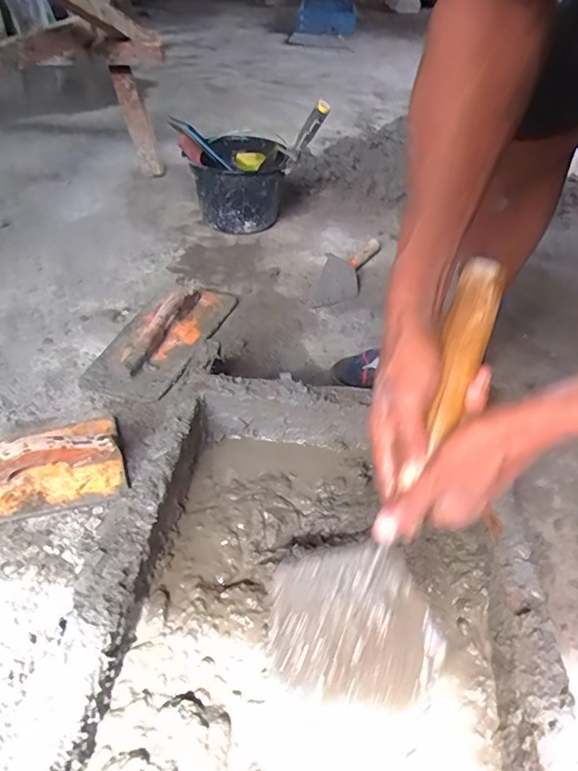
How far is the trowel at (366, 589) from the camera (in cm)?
38.3
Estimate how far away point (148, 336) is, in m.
0.908
